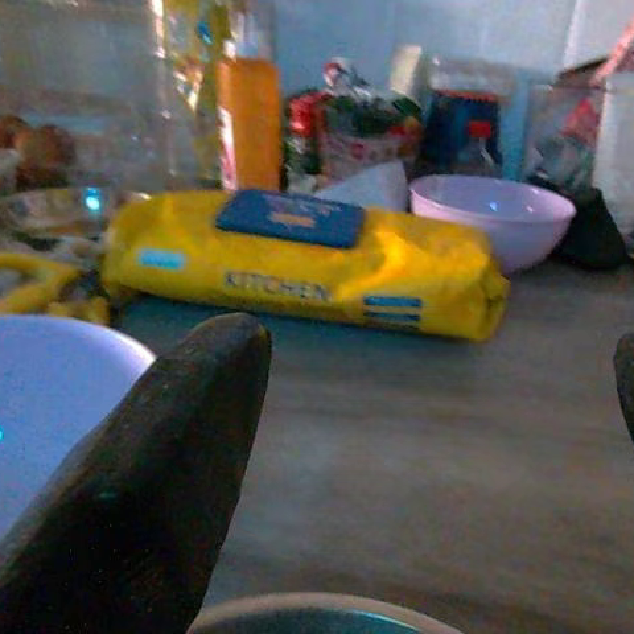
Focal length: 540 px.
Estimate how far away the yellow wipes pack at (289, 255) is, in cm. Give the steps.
True span ≈ 24.4 cm
Edges: (104, 232), (511, 283)
Span in pixels = √((511 − 104)² + (283 − 232)²) = 410 px
Depth = focal length × true span ÷ span in pixels = 540 × 24.4 ÷ 410 = 32.1 cm
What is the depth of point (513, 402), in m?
0.291
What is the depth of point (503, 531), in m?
0.209
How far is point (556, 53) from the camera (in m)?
0.555
